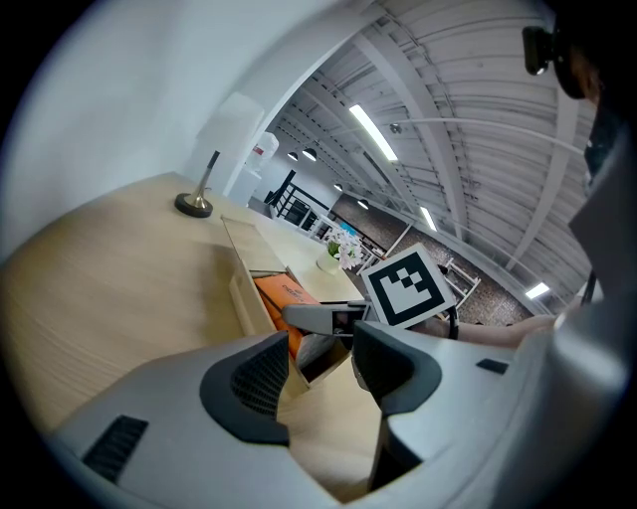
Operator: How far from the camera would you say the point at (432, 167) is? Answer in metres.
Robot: 2.33
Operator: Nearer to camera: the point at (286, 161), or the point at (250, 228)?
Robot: point at (250, 228)
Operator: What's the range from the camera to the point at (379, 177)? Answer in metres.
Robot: 4.19
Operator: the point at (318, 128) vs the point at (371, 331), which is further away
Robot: point at (318, 128)
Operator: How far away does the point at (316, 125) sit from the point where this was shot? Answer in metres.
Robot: 3.69
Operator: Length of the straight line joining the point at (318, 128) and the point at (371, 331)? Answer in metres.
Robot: 5.27
